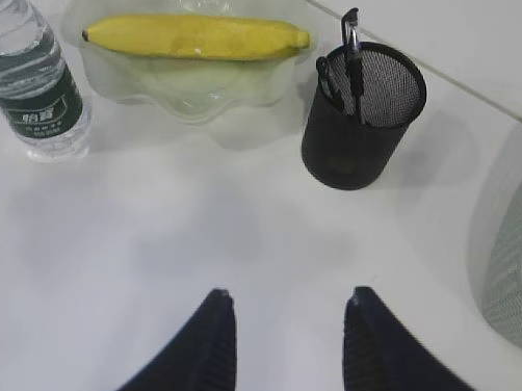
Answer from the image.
What is the direct line distance between the pen holder at (347, 150) and the banana at (167, 35)? Roughly is fine. Use a full sentence.
The banana at (167, 35) lies at a distance from the pen holder at (347, 150) of about 20 cm.
I'm about to grab the banana at (167, 35). How wide is it? Roughly is fine. Tell me briefly.
The banana at (167, 35) measures 4 cm across.
How long would the banana at (167, 35) be if I held it up to a ruler? Roughly is fine. Use a full sentence.
In the real world, the longest dimension of the banana at (167, 35) is about 19 cm.
Give me the range from the camera to the pen holder at (347, 150). Roughly is fine. Use a full sentence.
The camera sees the pen holder at (347, 150) at a depth of 39 cm.
Give me the range from the camera to the banana at (167, 35). Roughly is fine. Use a full sentence.
Seen from the camera, the banana at (167, 35) lies at a depth of 46 cm.
